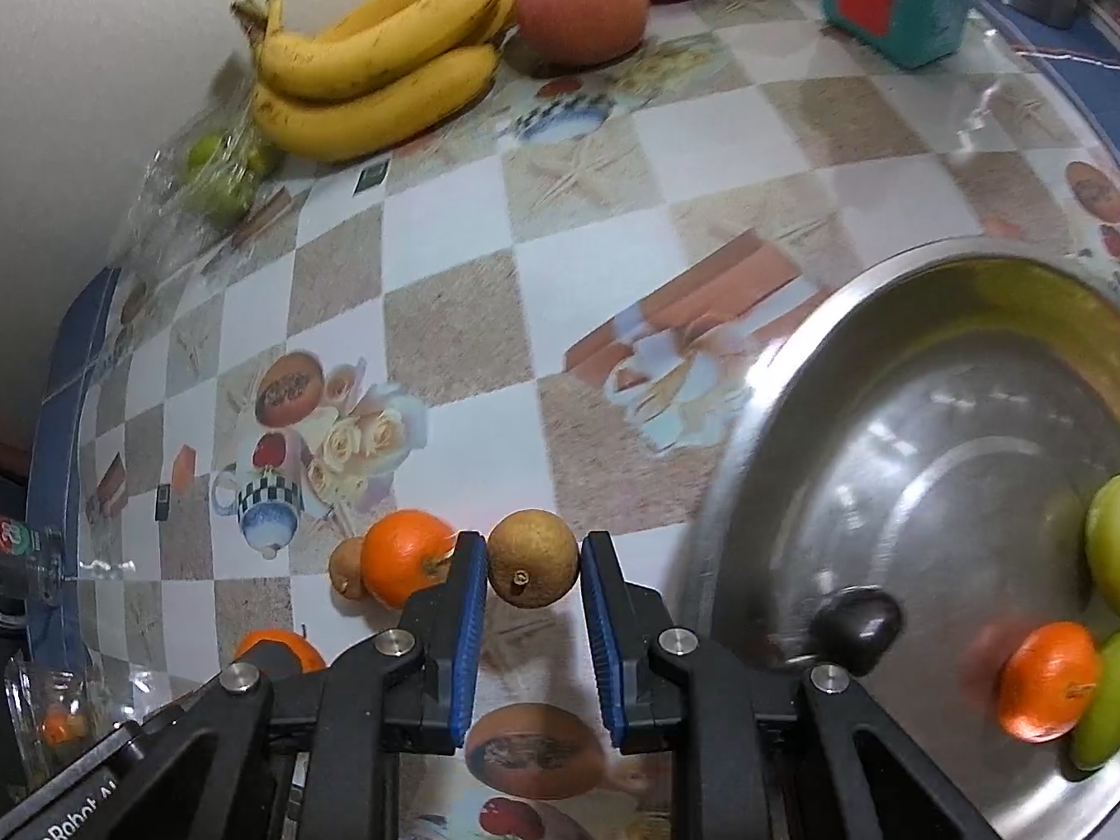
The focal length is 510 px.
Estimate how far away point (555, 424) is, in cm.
18.1
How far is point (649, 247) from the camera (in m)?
0.18
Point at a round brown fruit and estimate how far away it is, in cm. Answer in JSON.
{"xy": [532, 558], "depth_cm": 12.0}
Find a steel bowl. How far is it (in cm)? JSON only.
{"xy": [778, 412], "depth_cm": 12.6}
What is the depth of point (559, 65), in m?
0.24
